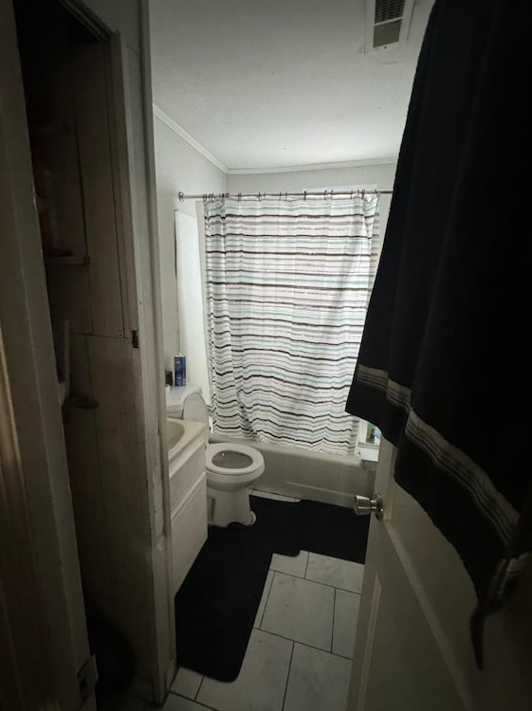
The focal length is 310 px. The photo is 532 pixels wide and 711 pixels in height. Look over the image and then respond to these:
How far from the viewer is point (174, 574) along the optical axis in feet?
4.68

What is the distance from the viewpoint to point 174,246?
1929 millimetres

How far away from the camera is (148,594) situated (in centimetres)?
101

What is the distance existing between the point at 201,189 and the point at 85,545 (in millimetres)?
2107

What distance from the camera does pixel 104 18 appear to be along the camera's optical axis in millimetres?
593

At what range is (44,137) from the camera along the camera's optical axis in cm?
79

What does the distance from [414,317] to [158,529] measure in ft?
3.28

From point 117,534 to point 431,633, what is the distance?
91 centimetres

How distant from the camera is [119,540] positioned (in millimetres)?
994

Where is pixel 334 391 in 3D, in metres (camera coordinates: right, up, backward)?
(0.45, -0.24, -2.06)

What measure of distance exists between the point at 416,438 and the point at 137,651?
4.36ft

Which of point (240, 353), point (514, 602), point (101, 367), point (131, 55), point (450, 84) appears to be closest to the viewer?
point (514, 602)

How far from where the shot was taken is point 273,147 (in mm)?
1795

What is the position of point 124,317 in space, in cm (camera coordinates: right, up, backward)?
(-38, 10, -82)

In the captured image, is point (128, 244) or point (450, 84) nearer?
point (450, 84)

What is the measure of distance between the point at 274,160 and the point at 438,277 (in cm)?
206

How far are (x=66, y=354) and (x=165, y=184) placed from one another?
131 cm

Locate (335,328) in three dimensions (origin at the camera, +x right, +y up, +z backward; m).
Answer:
(0.44, 0.17, -1.97)

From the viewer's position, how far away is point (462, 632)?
1.56 ft

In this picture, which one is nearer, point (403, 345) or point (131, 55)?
point (403, 345)

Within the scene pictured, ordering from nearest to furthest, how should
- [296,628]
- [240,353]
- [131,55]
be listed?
1. [131,55]
2. [296,628]
3. [240,353]

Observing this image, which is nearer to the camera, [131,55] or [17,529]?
[17,529]

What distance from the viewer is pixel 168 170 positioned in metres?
1.75
